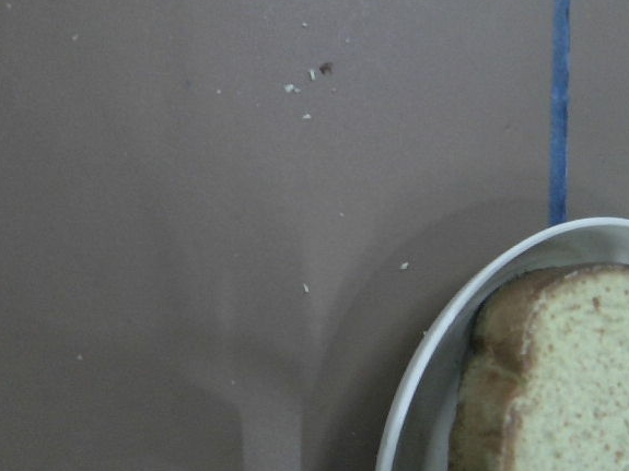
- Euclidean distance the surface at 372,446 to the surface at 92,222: 121 mm.
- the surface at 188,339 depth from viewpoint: 163 mm.
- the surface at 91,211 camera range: 154 mm.
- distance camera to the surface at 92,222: 154 mm.
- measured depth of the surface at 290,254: 175 mm.
